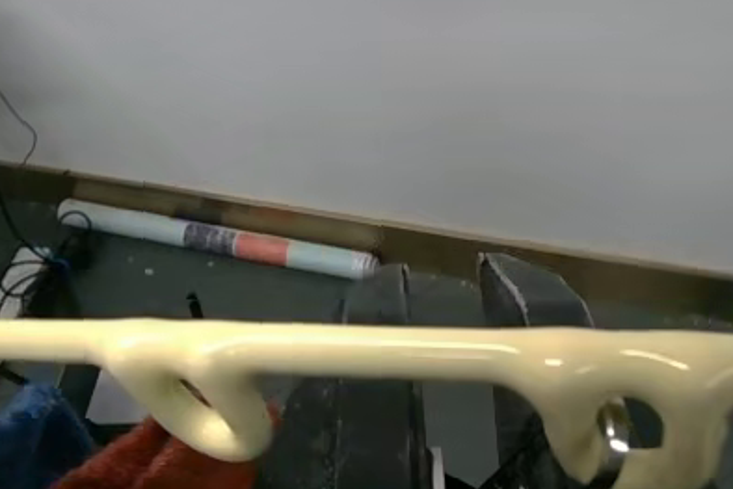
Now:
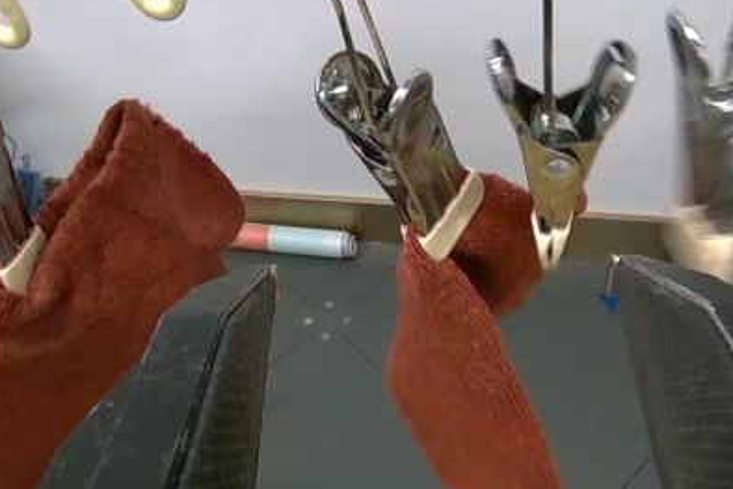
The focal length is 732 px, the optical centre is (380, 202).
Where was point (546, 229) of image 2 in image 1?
moved
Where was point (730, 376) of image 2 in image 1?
on the gripper
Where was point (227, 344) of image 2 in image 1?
on the gripper
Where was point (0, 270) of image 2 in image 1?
moved
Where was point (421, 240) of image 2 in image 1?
moved
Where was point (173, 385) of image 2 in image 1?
on the gripper
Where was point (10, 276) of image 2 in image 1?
moved
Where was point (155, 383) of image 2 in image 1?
on the gripper
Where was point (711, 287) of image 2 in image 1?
on the gripper
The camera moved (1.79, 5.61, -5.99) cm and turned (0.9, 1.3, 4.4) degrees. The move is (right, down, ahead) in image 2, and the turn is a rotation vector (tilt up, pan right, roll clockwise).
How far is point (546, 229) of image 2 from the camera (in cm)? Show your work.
Match in image 1: it moved, so can't triangulate
Depth ≈ 18.5 cm
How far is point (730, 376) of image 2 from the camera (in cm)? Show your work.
Match in image 1: it moves with the camera, so can't triangulate
Depth ≈ 7.1 cm
